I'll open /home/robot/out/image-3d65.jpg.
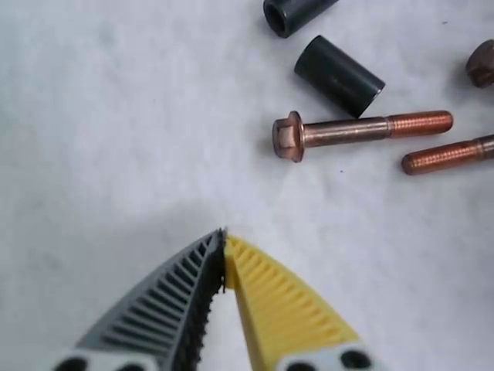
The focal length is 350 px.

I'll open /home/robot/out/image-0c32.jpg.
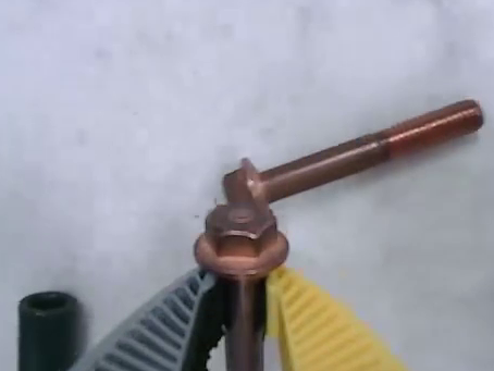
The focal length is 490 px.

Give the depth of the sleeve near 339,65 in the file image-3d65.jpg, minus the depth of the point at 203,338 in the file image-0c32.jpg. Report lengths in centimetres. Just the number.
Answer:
3.7
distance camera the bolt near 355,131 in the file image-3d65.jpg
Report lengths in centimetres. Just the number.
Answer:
13.9
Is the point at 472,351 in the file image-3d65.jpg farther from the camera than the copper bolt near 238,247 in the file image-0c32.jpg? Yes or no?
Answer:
Yes
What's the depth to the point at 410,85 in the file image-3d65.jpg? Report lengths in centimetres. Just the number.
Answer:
15.3
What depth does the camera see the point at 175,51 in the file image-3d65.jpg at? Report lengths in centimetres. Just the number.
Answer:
15.6
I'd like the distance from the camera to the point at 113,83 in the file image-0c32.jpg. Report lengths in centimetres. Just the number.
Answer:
15.8
